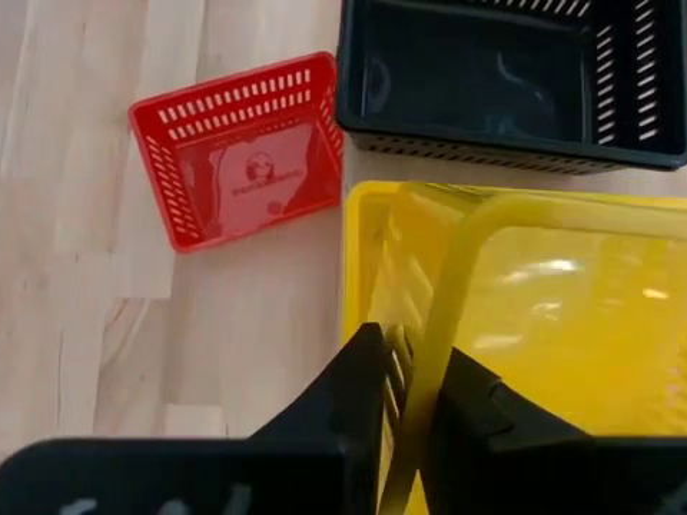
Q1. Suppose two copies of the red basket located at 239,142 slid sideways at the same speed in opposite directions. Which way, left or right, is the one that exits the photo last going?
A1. Right

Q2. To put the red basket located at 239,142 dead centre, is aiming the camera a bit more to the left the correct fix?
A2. Yes

